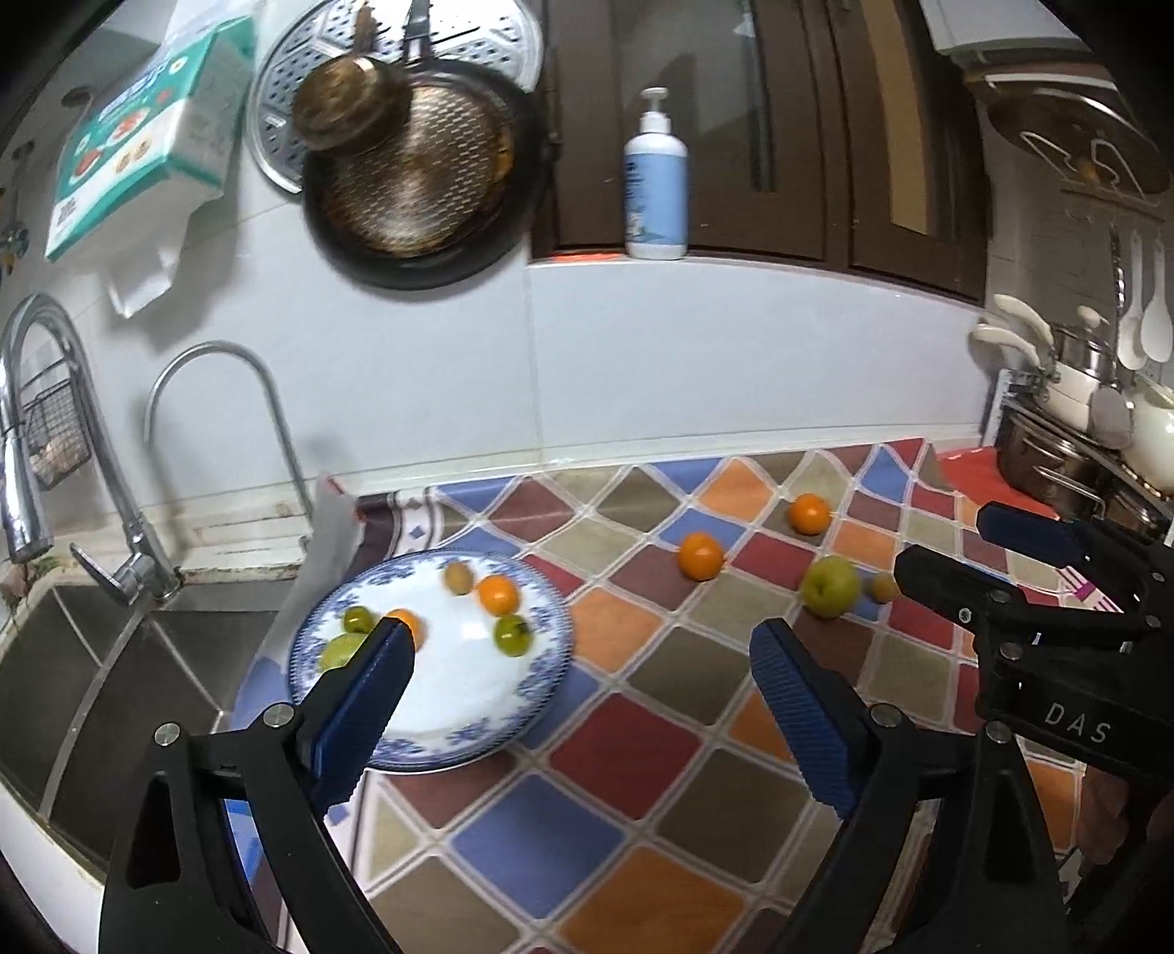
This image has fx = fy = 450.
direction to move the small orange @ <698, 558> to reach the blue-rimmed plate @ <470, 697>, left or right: left
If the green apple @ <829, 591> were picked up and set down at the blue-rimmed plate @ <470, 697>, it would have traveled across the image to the left.
